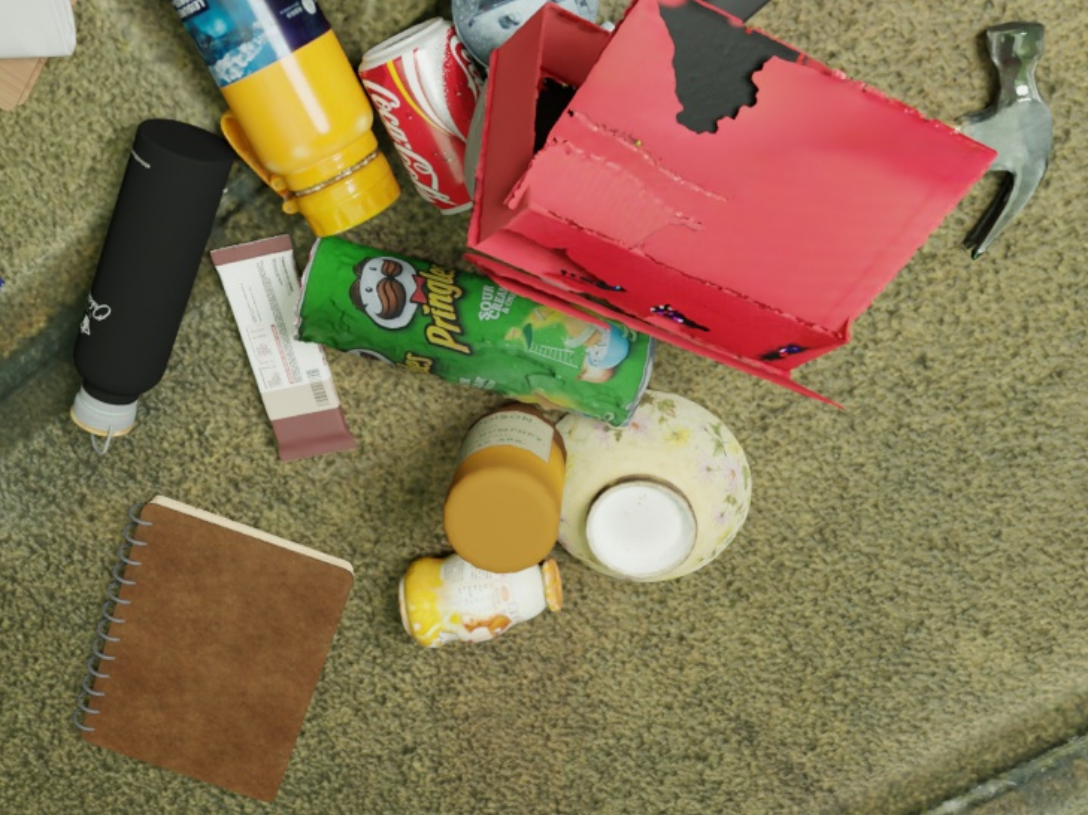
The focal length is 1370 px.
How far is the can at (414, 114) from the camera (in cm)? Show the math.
Opposite edges: (384, 40), (469, 207)
Real size across the line of sight ~ 11.1 cm
Size in pixels = sqrt((469 - 384)**2 + (207 - 40)**2) = 187 px
Distance = focal length * real size / size in pixels = 1370 * 11.1 / 187 = 81.3 cm
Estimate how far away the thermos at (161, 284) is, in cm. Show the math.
Opposite edges: (194, 125), (93, 436)
Real size across the line of sight ~ 21.2 cm
Size in pixels = sqrt((194 - 93)**2 + (436 - 125)**2) = 327 px
Distance = focal length * real size / size in pixels = 1370 * 21.2 / 327 = 88.8 cm
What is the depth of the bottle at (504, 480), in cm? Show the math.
Opposite edges: (504, 407), (504, 573)
Real size across the line of sight ~ 10.2 cm
Size in pixels = 573 - 407 = 166 px
Distance = focal length * real size / size in pixels = 1370 * 10.2 / 166 = 84.2 cm
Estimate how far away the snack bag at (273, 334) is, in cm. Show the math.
Opposite edges: (249, 242), (316, 455)
Real size across the line of sight ~ 14.9 cm
Size in pixels = sqrt((316 - 249)**2 + (455 - 242)**2) = 223 px
Distance = focal length * real size / size in pixels = 1370 * 14.9 / 223 = 91.5 cm
